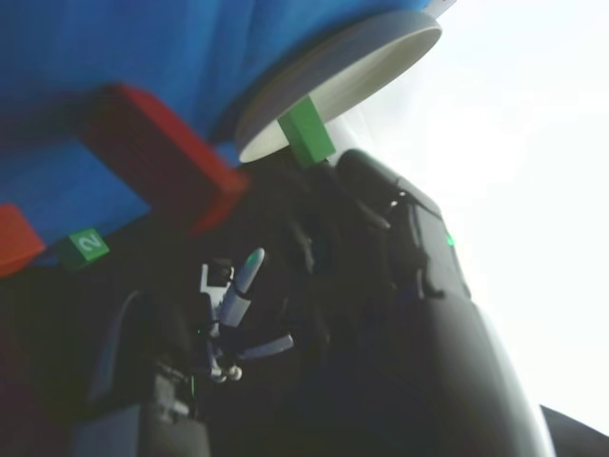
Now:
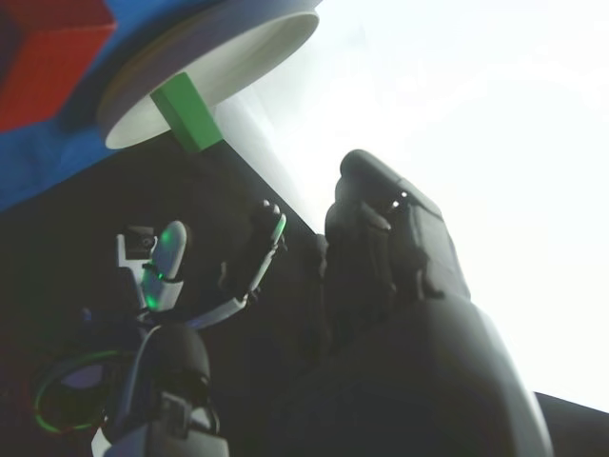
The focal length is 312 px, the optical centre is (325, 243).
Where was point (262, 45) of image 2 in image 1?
[378, 64]
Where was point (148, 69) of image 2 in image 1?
[289, 90]
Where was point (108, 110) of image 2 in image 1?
[249, 128]
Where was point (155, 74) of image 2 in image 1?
[294, 94]
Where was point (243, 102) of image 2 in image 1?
[347, 120]
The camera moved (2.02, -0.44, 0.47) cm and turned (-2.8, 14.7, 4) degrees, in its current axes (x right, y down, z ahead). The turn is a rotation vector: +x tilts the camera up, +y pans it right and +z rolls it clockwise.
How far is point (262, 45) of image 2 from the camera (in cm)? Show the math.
In image 1: (378, 64)
Lens distortion: small
With the camera's turn undone = (378, 64) rotated by (2.8, -14.7, -4) degrees = (284, 44)
Shift in x = 284 - 262 = 22 px
Pixels from centre = 284 - 325 = -41 px
Depth = (focal length * move right - pixels from centre * move ahead) / shift = (312 * 2.02 - (-41) * 0.47) / 22 = (630.24 - (-19.27)) / 22 = 649.51 / 22 = 29.5 cm
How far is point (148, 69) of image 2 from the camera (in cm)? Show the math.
In image 1: (289, 90)
Lens distortion: small
With the camera's turn undone = (289, 90) rotated by (2.8, -14.7, -4) degrees = (189, 65)
Shift in x = 189 - 148 = 41 px
Pixels from centre = 189 - 325 = -136 px
Depth = (focal length * move right - pixels from centre * move ahead) / shift = (312 * 2.02 - (-136) * 0.47) / 41 = (630.24 - (-63.92)) / 41 = 694.16 / 41 = 16.9 cm
